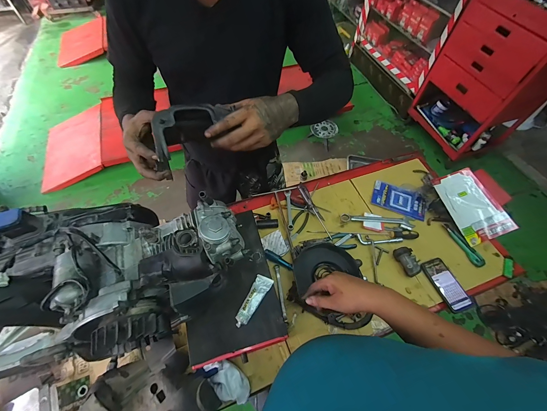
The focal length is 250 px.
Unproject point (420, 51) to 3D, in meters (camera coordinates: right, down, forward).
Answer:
(1.154, -1.210, 1.939)

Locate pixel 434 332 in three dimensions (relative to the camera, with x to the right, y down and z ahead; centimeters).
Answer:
(26.3, 20.7, 39.9)

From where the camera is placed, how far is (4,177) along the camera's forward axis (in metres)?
1.840

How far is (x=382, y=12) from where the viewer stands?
7.104 ft

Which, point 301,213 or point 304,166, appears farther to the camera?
point 304,166

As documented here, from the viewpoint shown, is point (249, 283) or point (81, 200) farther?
point (81, 200)

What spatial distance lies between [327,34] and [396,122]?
6.348ft

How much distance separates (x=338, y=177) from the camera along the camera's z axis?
1.035m

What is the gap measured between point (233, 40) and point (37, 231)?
22.90 inches

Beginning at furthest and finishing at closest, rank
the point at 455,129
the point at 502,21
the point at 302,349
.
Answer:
1. the point at 455,129
2. the point at 502,21
3. the point at 302,349

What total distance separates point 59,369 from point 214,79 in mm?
867

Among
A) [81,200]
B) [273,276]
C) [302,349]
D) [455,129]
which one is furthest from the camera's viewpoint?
[455,129]

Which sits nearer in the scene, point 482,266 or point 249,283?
point 249,283

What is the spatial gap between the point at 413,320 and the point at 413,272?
42.8 cm

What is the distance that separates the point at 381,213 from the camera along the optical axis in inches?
37.01

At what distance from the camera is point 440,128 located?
193.0 cm

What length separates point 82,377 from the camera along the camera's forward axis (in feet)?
2.157

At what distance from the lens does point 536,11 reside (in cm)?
120.6

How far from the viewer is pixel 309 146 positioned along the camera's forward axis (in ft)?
6.627

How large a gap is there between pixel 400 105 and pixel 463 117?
515 mm

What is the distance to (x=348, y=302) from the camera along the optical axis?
18.38 inches

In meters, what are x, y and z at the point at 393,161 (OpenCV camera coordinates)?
(0.529, -0.195, 1.082)

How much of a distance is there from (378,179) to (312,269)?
1.699 feet
